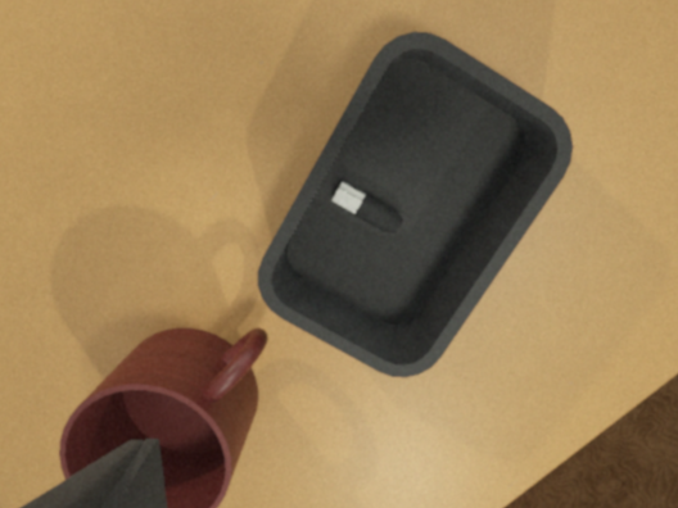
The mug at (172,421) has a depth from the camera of 386 mm.
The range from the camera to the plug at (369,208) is 335 mm.
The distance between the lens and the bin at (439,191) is 344 mm.
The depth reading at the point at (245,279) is 365 mm.
